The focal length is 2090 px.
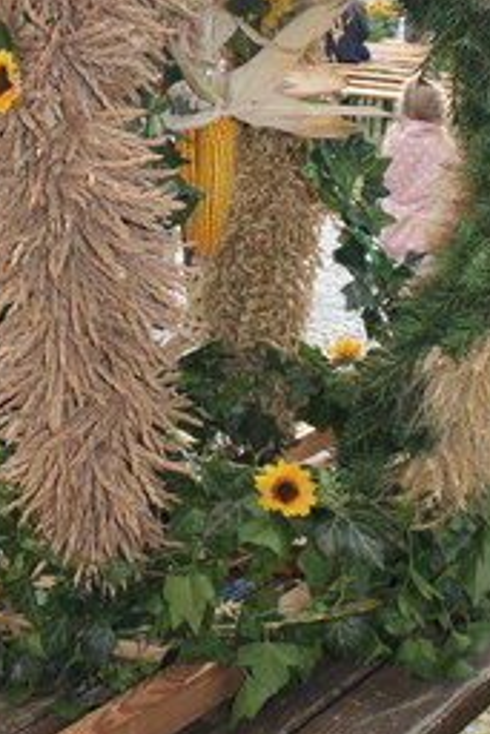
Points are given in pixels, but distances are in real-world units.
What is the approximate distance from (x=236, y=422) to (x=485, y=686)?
640mm

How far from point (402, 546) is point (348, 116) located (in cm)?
76

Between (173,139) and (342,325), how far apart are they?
6.77 meters

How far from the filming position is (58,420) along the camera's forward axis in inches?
113

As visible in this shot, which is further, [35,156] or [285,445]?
[285,445]

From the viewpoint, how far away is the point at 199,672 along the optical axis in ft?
9.58

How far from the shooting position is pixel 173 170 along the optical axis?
3014mm

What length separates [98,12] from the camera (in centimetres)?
276

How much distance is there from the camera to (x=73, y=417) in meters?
2.91

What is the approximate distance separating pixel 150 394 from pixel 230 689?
17.0 inches

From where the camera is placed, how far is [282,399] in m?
3.58

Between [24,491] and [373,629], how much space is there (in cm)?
58

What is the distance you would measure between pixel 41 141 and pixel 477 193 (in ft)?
2.36

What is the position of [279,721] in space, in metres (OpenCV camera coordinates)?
(0.05, 0.49, 2.97)

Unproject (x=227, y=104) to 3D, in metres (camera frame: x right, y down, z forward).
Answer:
(-0.03, -0.42, 3.32)

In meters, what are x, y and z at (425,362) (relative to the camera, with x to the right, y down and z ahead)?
(0.27, -0.01, 3.12)

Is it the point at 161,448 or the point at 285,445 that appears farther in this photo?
the point at 285,445

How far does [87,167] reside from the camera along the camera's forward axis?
2.76 metres

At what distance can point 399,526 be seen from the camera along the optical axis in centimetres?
319

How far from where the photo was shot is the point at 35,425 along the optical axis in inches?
115

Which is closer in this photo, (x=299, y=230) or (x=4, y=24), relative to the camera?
(x=4, y=24)
